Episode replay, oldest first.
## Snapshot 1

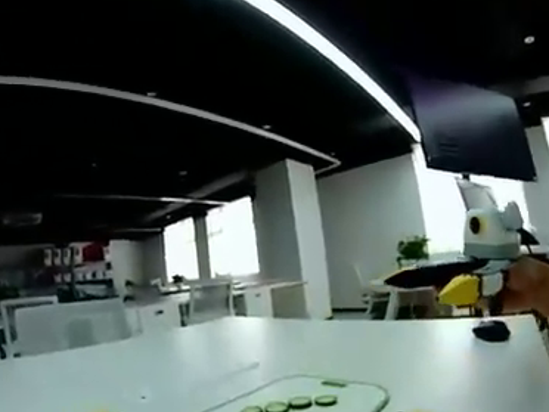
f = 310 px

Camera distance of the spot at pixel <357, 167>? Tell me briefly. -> Its depth is about 5.37 m.
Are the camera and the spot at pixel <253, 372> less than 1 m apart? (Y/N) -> Y
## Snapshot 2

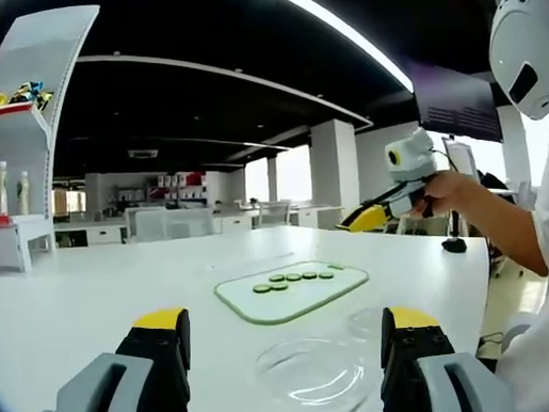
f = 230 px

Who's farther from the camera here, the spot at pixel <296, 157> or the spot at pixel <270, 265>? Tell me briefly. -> The spot at pixel <296, 157> is the more distant one.
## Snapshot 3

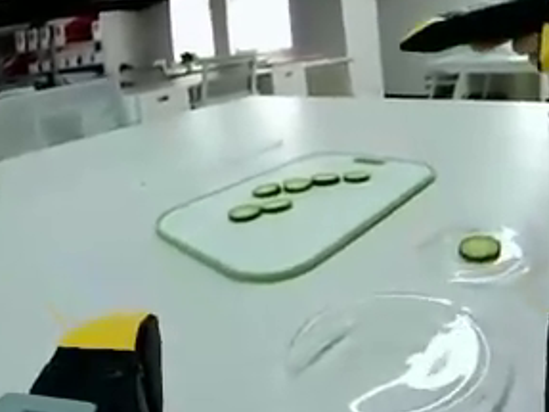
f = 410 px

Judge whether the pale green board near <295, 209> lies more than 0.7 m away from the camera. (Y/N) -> N
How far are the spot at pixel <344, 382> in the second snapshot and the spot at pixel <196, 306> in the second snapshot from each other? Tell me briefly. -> About 0.27 m.
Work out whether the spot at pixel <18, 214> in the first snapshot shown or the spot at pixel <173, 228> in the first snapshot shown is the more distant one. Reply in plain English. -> Farther: the spot at pixel <173, 228> in the first snapshot shown
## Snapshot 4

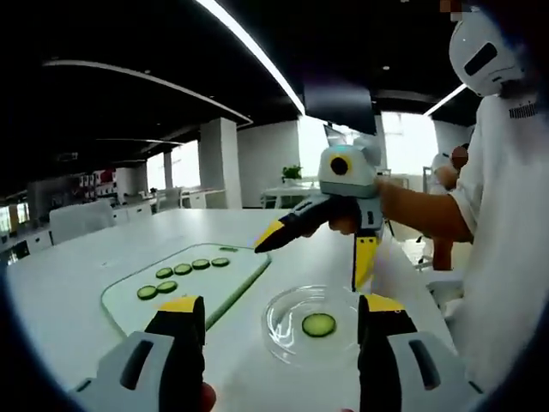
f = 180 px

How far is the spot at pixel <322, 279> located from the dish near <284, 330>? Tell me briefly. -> About 0.11 m, straight-line.
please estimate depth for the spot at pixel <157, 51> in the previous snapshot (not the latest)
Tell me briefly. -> It's roughly 5.85 m from the lens.
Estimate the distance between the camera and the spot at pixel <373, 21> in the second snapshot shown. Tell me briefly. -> 1.66 m.
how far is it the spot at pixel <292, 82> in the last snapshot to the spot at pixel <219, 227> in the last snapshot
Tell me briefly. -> About 3.27 m apart.
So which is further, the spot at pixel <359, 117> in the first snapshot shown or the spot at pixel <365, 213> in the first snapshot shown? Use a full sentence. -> That's the spot at pixel <365, 213> in the first snapshot shown.
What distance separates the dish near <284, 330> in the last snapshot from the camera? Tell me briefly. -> Roughly 0.15 m.
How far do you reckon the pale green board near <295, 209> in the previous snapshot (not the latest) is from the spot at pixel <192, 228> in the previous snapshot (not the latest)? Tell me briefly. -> Just about 0.10 m.
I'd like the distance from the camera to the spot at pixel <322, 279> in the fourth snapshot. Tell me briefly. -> Roughly 0.24 m.
